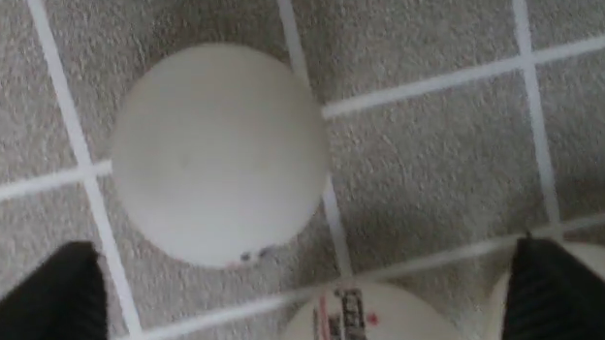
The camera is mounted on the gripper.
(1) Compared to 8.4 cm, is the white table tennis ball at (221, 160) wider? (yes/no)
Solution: No.
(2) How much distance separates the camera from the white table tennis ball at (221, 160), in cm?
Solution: 14.6 cm.
